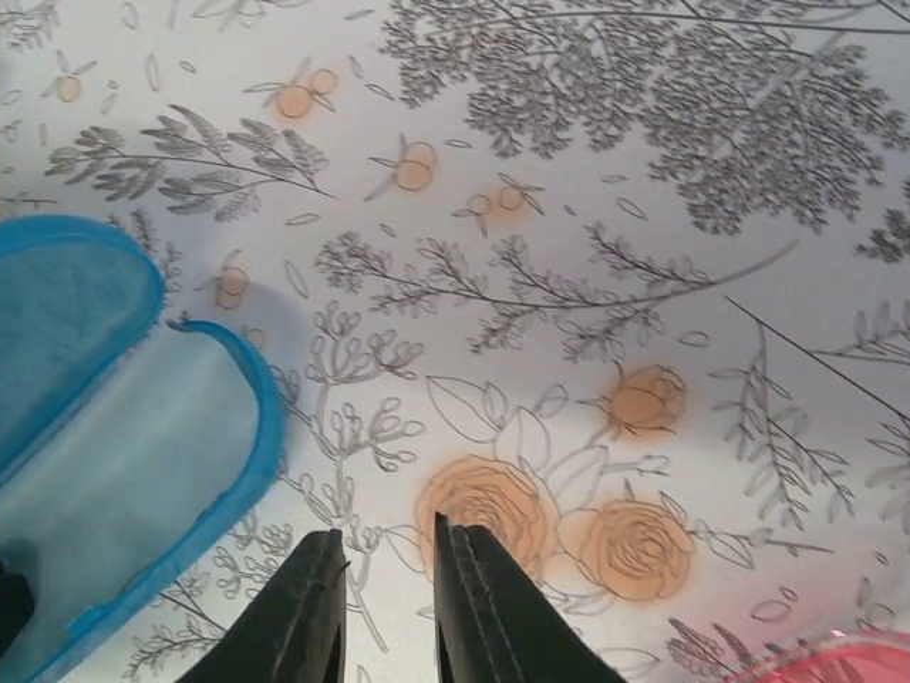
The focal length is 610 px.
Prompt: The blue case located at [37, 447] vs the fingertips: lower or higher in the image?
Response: higher

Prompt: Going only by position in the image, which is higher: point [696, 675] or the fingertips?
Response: the fingertips

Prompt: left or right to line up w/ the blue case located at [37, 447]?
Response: left

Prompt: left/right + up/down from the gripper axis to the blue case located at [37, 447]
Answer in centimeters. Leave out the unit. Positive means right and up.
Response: [-11.5, -3.9]

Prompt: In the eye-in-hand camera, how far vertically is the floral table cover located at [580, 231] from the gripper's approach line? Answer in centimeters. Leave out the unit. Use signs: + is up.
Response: 2.8

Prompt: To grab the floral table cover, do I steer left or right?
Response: right

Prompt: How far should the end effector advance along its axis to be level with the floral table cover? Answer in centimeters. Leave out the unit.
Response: 9.7

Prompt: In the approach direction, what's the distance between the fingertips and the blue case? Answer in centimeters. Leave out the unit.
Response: 8.4

